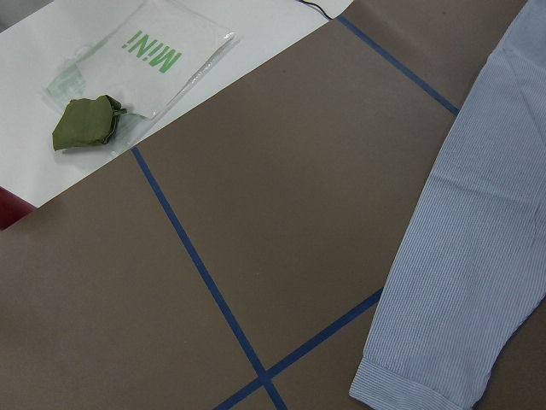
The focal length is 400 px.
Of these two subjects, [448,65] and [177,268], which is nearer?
[177,268]

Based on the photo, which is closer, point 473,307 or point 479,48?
point 473,307

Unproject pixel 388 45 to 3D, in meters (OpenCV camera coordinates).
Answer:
(0.178, -0.249, 0.612)

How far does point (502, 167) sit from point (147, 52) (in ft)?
2.407

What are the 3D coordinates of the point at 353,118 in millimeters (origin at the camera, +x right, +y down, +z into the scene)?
(114, -127, 567)

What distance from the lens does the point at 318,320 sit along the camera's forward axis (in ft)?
1.503

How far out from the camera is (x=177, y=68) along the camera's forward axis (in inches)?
32.54

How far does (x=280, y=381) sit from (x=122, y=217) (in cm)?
31.6

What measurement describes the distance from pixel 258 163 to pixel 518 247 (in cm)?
33.9

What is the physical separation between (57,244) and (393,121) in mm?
510

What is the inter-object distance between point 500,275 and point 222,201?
1.155 feet

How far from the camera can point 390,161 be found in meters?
0.526

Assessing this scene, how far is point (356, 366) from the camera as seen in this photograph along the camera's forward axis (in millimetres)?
431

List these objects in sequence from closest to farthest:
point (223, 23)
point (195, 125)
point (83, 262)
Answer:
1. point (83, 262)
2. point (195, 125)
3. point (223, 23)

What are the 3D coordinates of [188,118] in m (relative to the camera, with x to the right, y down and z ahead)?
(-0.135, -0.141, 0.628)

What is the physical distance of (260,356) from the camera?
45.4cm

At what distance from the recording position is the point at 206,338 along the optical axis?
18.67 inches

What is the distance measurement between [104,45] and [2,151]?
1.052 feet

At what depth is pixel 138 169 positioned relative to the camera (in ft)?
1.979

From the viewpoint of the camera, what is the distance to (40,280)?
55.3cm

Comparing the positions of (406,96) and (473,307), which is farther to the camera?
(406,96)

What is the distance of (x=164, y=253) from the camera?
534 mm

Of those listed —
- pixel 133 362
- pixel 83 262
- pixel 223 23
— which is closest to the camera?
pixel 133 362
